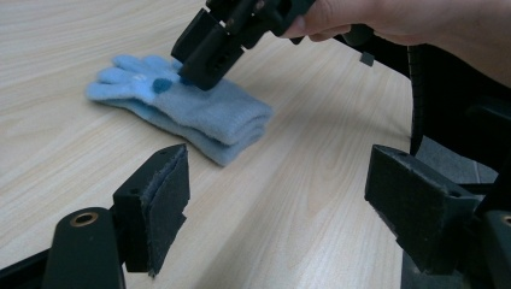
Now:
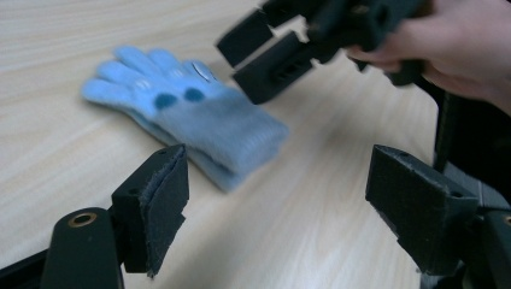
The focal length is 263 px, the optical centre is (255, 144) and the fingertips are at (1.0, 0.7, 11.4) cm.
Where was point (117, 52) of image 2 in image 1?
[114, 58]
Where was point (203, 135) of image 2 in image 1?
[196, 114]
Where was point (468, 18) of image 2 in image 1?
out of view
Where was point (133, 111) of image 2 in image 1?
[133, 100]
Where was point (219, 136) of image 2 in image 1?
[211, 114]
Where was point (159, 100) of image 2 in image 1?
[156, 84]
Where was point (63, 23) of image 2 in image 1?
[62, 40]
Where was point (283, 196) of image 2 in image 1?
[274, 168]
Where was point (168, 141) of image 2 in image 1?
[166, 126]
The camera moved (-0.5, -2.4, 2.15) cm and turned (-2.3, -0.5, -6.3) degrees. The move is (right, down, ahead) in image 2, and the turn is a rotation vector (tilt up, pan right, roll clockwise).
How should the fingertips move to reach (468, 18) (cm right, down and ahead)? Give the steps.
Same point in image 1: out of view, so can't triangulate
Estimated depth ≈ 14.5 cm
Right of the camera ≈ 11.9 cm
Down from the camera ≈ -7.0 cm
From the fingertips = (right, down, depth) - fingertips = (11.9, -7.0, 14.5) - (1.0, 0.7, 11.4) = (10.9, -7.7, 3.1) cm
Between the fingers? no
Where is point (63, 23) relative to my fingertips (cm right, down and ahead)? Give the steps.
Same point in image 1: (62, 40)
Lens distortion: small
Without the rotation = (62, 40) rotated by (2.3, 0.5, 6.3) degrees = (75, 7)
Parallax in y = 7 - 23 = -16 px
Pixels from centre = 7 - 144 = -137 px
Depth = (focal length * move down - pixels from centre * move ahead) / parallax = (263 * (-2.4) - (-137) * 2.15) / (-16) = (-631.2 - (-294.55)) / (-16) = -336.65 / (-16) = 21.0 cm
Right of the camera ≈ -15.6 cm
Down from the camera ≈ -9.8 cm
From the fingertips = (right, down, depth) - fingertips = (-15.6, -9.8, 21.0) - (1.0, 0.7, 11.4) = (-16.6, -10.5, 9.6) cm
Between the fingers? no
